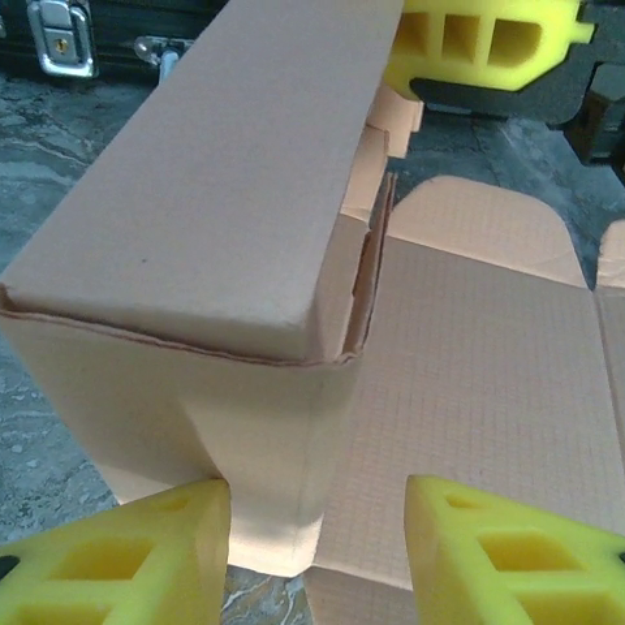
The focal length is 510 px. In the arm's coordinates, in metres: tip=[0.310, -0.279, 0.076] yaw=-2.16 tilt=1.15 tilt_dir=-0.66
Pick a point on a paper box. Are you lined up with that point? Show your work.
Paper box: pixel (544, 391)
Where the gripper would land if lowered straight down: (314, 505)
Gap right in the image ≈ 0.095 m
Gap up in the image ≈ 0.067 m
Image right, in the arm's axes = (cos(yaw), sin(yaw)) = (cos(-2.16), sin(-2.16)) = (-0.556, -0.831)
Image up, in the arm's axes = (-sin(yaw), cos(yaw)) = (0.831, -0.556)
Move = gap right × image right + gap up × image up = 0.095 × (-0.556, -0.831) + 0.067 × (0.831, -0.556) = (0.003, -0.116) m
New position = tip + move = (0.310, -0.279) + (0.003, -0.116) = (0.313, -0.395) m
Distance to move = √(0.003² + (-0.116)²) = 0.116 m
Lined up (within 0.02 m)? 0.116 ≥ 0.02, so no
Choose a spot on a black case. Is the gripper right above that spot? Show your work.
Black case: pixel (120, 22)
Where the gripper would land if lowered straight down: (314, 505)
Gap right in the image ≈ -0.088 m
Gap up in the image ≈ 0.218 m
Image right, in the arm's axes = (cos(yaw), sin(yaw)) = (cos(-2.16), sin(-2.16)) = (-0.556, -0.831)
Image up, in the arm's axes = (-sin(yaw), cos(yaw)) = (0.831, -0.556)
Move = gap right × image right + gap up × image up = -0.088 × (-0.556, -0.831) + 0.218 × (0.831, -0.556) = (0.230, -0.048) m
New position = tip + move = (0.310, -0.279) + (0.230, -0.048) = (0.540, -0.327) m
Distance to move = √(0.230² + (-0.048)²) = 0.235 m
Lined up (within 0.02 m)? 0.235 ≥ 0.02, so no
